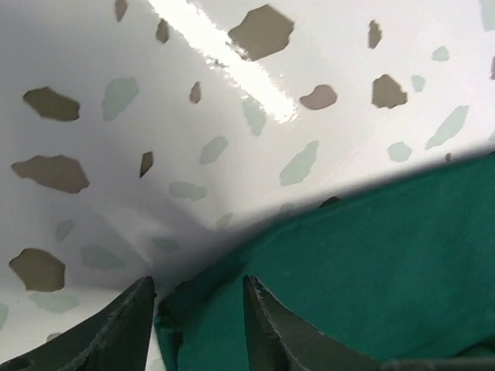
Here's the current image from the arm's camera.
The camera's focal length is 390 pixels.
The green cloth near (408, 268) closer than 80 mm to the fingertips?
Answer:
no
